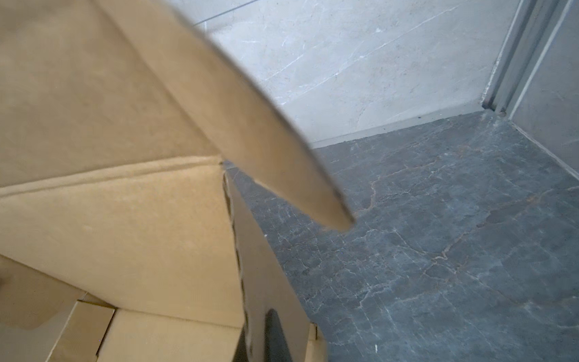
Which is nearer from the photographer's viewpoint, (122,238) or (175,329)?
(122,238)

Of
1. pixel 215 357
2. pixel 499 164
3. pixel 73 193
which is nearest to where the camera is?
pixel 73 193

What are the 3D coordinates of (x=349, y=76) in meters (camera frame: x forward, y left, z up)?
(0.396, -0.095, 0.159)

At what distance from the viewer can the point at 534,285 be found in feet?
0.797

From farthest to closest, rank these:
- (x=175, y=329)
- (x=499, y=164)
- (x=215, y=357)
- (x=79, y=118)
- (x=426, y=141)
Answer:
(x=426, y=141) → (x=499, y=164) → (x=175, y=329) → (x=215, y=357) → (x=79, y=118)

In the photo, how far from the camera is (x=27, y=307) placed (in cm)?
18.6

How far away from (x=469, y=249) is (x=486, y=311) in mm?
61

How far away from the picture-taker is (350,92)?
0.415 m

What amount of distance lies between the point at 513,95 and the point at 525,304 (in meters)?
0.314

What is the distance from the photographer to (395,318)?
24.1 centimetres

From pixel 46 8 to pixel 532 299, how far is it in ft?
1.170

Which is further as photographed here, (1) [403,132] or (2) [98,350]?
(1) [403,132]

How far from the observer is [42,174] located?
74 millimetres

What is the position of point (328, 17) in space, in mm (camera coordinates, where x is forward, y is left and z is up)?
(338, -52, 215)

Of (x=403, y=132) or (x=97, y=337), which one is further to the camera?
(x=403, y=132)

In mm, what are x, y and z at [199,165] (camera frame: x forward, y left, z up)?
(62, 25, 4)

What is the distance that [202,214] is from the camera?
0.080 metres

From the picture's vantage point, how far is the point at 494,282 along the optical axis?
249 mm

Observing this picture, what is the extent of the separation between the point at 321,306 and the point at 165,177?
0.245 metres

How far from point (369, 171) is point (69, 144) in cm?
36.4

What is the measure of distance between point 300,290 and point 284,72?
30.9 centimetres

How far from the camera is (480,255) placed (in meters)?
0.268

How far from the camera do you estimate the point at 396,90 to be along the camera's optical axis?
0.421 meters
